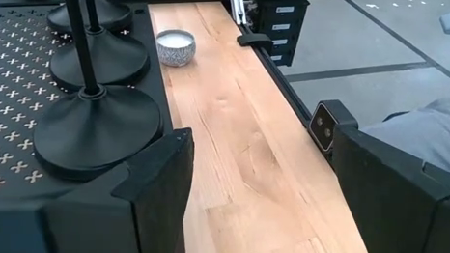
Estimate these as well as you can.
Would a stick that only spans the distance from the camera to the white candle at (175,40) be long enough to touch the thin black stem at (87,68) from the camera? Yes.
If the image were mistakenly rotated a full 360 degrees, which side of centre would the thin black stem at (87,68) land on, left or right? Left.
